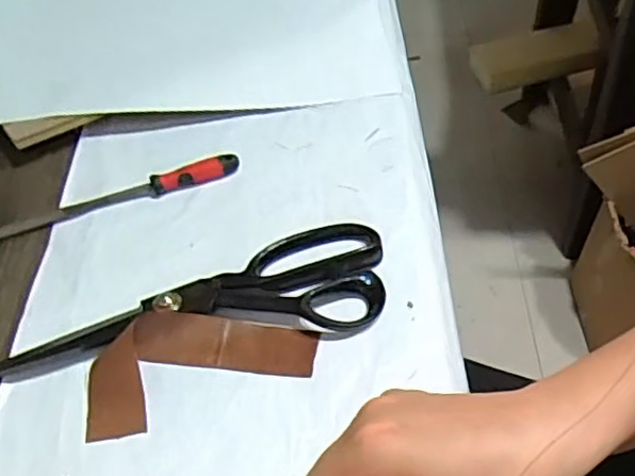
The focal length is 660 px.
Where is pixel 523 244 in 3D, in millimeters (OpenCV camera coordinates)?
(437, 12, 1360)

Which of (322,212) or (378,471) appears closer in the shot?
(378,471)

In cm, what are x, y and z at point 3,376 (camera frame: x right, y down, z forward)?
(-16.9, 7.9, 39.5)

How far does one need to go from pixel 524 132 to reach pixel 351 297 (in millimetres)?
1261

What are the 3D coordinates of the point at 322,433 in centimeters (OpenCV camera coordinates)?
(0.3, 10.7, 35.7)

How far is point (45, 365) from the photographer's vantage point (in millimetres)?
399

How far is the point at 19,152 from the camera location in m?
0.524

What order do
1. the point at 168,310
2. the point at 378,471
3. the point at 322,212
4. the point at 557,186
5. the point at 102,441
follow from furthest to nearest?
the point at 557,186 > the point at 322,212 > the point at 168,310 > the point at 102,441 > the point at 378,471

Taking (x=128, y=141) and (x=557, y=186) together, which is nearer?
(x=128, y=141)

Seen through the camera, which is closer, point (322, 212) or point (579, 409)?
point (579, 409)

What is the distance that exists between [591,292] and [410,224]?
2.982 feet

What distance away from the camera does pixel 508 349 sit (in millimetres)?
1226

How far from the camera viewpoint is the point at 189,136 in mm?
532

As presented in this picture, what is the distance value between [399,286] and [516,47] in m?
1.233

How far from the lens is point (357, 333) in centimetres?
39.6

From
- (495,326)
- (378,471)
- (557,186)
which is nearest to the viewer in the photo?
(378,471)

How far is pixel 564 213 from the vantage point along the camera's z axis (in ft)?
4.597

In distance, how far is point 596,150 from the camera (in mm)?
1010

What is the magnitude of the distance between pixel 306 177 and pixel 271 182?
0.081 ft

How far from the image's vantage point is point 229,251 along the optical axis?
44.4 cm

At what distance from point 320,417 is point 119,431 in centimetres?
10.7

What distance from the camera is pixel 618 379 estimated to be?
0.283 meters

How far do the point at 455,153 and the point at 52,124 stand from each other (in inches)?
44.41
